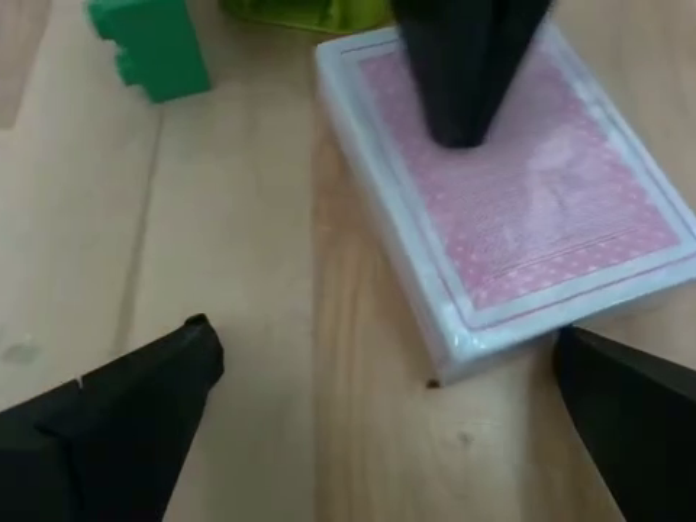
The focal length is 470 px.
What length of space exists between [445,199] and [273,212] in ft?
0.151

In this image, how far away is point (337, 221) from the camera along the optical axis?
0.411 feet

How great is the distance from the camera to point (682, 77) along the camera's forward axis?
0.474 feet

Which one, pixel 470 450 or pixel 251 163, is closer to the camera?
pixel 470 450

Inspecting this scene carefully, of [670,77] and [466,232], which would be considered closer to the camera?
[466,232]

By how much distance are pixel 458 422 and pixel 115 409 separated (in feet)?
0.234

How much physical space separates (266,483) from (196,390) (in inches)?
1.00

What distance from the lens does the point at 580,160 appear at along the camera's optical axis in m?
0.111

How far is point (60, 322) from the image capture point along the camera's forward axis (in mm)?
113

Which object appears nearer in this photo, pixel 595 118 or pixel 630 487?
pixel 630 487

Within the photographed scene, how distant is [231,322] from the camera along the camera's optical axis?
0.114 metres

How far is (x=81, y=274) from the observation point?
4.66 inches

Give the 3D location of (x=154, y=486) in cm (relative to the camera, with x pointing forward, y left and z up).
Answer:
(8.1, 3.3, -3.9)

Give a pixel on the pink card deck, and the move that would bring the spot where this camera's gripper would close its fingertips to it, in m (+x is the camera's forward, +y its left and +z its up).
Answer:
[522,189], offset (-0.001, -0.031, 0.035)

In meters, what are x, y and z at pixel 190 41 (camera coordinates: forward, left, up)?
(0.126, 0.042, 0.059)

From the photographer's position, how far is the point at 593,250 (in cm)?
10.2

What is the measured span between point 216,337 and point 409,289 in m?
0.046

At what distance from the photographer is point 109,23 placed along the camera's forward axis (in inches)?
4.49
